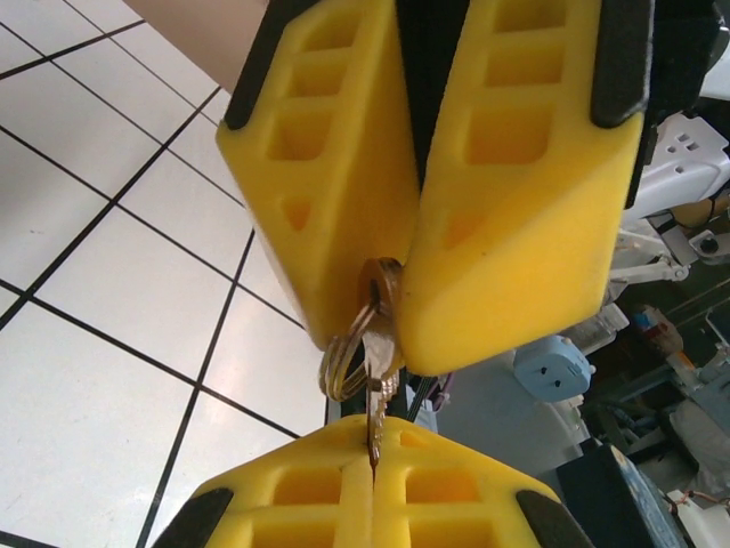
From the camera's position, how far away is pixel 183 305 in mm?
297

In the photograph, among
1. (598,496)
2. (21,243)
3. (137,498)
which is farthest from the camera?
(598,496)

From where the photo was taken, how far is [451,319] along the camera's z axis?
57 mm

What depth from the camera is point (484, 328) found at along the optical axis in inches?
2.38

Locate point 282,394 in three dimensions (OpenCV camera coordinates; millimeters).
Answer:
(-56, 82, 314)

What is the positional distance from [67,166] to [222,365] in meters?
0.167

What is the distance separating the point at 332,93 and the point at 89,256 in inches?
9.76

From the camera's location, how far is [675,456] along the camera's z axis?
2.561 metres

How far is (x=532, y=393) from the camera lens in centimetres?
66.9

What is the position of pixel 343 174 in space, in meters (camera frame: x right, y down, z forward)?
(-0.003, -0.015, 0.065)

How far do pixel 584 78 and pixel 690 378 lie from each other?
11.522ft

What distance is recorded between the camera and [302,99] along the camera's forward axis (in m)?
0.074

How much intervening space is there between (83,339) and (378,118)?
0.226 meters

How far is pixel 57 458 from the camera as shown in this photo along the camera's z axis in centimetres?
19.5

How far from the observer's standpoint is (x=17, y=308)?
219 mm

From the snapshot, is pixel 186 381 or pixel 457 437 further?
pixel 457 437

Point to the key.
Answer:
[376,395]

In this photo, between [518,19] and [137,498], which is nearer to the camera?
[518,19]

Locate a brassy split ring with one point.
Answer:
[342, 364]
